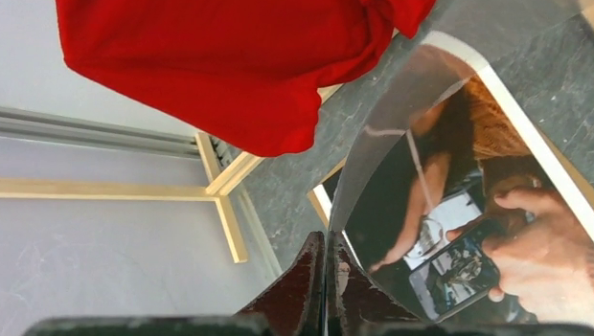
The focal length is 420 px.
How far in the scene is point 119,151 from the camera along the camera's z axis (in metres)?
0.719

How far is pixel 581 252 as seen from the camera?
39.4 centimetres

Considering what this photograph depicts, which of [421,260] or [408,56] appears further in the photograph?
[408,56]

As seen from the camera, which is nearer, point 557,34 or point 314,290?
point 314,290

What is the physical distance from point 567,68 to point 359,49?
0.224 metres

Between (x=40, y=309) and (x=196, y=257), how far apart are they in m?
0.233

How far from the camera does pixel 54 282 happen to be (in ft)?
1.726

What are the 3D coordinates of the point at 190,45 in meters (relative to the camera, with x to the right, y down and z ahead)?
(-0.081, -0.093, 0.328)

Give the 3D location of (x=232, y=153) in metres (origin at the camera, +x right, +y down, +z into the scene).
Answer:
(-0.120, -0.026, 0.797)

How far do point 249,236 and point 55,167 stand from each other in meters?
0.311

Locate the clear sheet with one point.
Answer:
(418,99)

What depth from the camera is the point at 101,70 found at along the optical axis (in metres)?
0.290

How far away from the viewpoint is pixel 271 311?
0.256ft

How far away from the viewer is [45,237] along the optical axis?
555 millimetres

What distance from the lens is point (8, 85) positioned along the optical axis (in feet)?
1.896

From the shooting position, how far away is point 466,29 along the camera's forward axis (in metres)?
0.499

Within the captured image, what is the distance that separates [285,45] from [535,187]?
303mm

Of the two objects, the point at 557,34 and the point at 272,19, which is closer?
the point at 272,19
